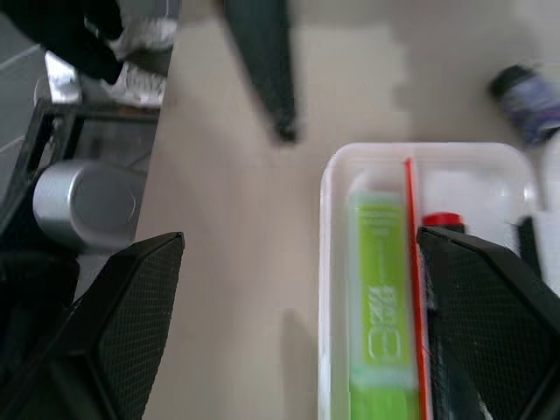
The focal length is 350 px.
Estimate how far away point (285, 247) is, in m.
0.164
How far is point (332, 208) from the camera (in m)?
0.154
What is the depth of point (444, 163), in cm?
15.3
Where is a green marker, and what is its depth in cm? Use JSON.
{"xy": [383, 381], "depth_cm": 13.2}
